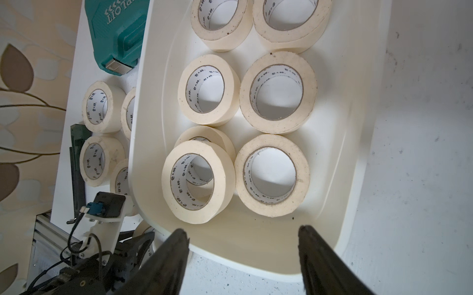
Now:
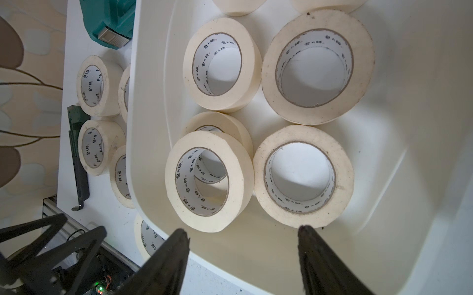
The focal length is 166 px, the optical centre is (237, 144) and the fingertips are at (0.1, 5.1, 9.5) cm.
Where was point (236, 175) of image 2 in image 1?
[219, 174]
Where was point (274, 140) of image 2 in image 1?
[250, 147]
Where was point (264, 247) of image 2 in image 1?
[244, 235]
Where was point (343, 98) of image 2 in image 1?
[298, 113]
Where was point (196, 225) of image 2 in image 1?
[187, 219]
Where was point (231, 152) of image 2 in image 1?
[216, 156]
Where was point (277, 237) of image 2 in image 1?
[255, 227]
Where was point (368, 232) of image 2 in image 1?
[324, 216]
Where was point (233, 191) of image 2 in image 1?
[217, 187]
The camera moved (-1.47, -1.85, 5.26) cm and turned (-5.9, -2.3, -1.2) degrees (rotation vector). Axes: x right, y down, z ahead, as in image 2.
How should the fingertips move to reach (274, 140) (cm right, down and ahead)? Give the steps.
In image 1: (250, 147)
Lens distortion: small
Corrected for the turn = (250, 147) rotated by (5.9, 2.3, 1.2) degrees = (257, 130)
Shift in x = 257 − 274 = -17 px
Pixels from centre = 257 − 237 = 20 px
Depth = (focal length × move right − pixels from centre × move ahead) / shift = (166 × (-1.47) − 20 × 5.26) / (-17) = (-244.02 − 105.2) / (-17) = -349.22 / (-17) = 20.5 cm
Right of the camera = (x − centre x) × depth / focal length = (274 − 237) × 20.5 / 166 = 4.6 cm
Down from the camera = (y − centre y) × depth / focal length = (140 − 144) × 20.5 / 166 = -0.5 cm
From the fingertips = (right, down, depth) − fingertips = (4.6, -0.5, 20.5) − (0.1, 5.1, 9.5) = (4.5, -5.6, 11.0) cm
Between the fingers? no
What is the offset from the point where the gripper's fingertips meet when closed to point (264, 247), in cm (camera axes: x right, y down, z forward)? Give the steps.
In image 1: (244, 235)
Lens distortion: small
Corrected for the turn = (244, 235) rotated by (5.9, 2.3, 1.2) degrees = (249, 214)
Shift in y = 214 − 247 = -33 px
Pixels from centre = 214 − 144 = 70 px
Depth = (focal length × move down − pixels from centre × move ahead) / shift = (166 × (-1.85) − 70 × 5.26) / (-33) = (-307.1 − 368.2) / (-33) = -675.3 / (-33) = 20.5 cm
Right of the camera ≈ 3.2 cm
Down from the camera ≈ 11.9 cm
From the fingertips = (right, down, depth) − fingertips = (3.2, 11.9, 20.5) − (0.1, 5.1, 9.5) = (3.1, 6.8, 11.0) cm
Between the fingers? no
